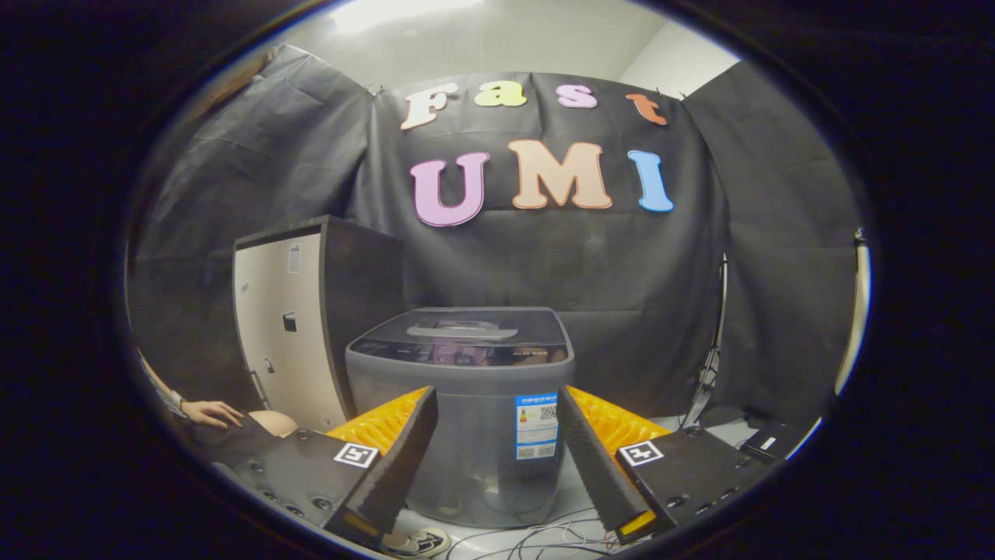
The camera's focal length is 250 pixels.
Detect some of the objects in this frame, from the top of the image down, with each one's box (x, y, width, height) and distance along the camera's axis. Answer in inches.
1. black curtain: [347, 72, 379, 344], 29.9 in
2. yellow letter: [508, 140, 104, 69], 28.6 in
3. blue letter: [628, 150, 46, 62], 28.8 in
4. purple letter: [410, 152, 79, 75], 32.0 in
5. gray washing machine: [346, 307, 229, 221], 12.4 in

